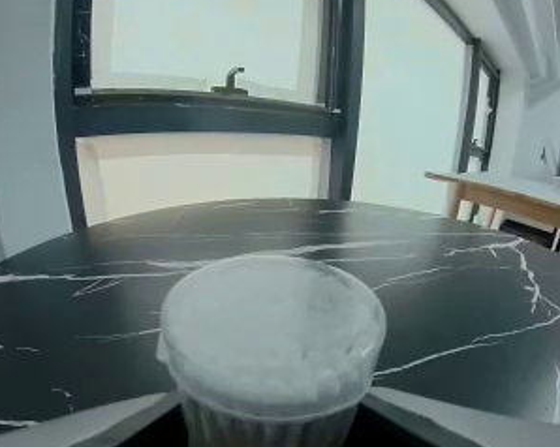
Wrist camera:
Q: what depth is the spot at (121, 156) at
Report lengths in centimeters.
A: 62.4 centimeters
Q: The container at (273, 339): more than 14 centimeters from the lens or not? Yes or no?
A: no
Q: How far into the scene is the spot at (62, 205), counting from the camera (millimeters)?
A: 302 millimeters
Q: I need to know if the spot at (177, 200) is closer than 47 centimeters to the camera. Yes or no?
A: no
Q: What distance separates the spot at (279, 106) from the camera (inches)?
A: 33.0 inches
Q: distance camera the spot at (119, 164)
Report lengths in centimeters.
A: 62.5 centimeters
